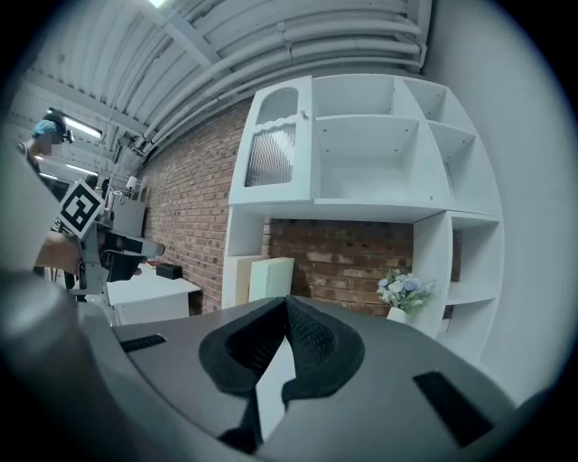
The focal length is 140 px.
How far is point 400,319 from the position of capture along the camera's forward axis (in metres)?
0.31

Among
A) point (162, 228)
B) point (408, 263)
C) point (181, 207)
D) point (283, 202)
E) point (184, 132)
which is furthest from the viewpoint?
point (184, 132)

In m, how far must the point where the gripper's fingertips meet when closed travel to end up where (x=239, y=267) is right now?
0.36

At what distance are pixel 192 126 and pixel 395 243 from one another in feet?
7.99

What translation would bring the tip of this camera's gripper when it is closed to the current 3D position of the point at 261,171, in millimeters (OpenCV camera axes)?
(-82, -250, 339)

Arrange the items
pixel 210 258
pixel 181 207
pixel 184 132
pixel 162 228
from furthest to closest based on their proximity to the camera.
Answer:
pixel 184 132 > pixel 162 228 > pixel 181 207 > pixel 210 258

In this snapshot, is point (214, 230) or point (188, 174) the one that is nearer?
point (214, 230)

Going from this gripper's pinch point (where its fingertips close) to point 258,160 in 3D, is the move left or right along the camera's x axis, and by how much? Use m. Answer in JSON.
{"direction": "left", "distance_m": 0.096}

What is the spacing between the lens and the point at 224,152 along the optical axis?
39.21 inches

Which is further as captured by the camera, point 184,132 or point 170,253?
point 184,132

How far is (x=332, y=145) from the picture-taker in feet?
1.74

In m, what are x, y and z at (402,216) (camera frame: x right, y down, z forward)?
(0.396, -0.045, 0.388)

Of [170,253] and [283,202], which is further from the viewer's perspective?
[170,253]

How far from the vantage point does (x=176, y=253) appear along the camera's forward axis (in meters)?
1.07

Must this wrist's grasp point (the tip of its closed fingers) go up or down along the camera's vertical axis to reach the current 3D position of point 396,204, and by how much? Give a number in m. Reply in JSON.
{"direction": "up", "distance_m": 0.119}

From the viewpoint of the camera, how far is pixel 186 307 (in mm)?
766

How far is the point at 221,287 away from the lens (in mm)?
836

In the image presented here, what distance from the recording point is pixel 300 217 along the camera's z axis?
60.1 cm

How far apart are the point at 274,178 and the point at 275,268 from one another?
287mm

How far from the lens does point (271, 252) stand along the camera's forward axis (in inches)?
29.06

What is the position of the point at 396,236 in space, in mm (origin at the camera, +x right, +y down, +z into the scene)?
(504, 36, 536)

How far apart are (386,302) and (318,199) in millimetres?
583

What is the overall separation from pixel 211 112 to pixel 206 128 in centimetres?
29.2

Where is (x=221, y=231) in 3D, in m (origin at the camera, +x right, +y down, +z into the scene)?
(-0.450, 0.016, 0.886)

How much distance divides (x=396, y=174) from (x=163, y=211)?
2.12m

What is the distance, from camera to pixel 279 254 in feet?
2.36

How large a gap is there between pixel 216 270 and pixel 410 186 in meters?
1.18
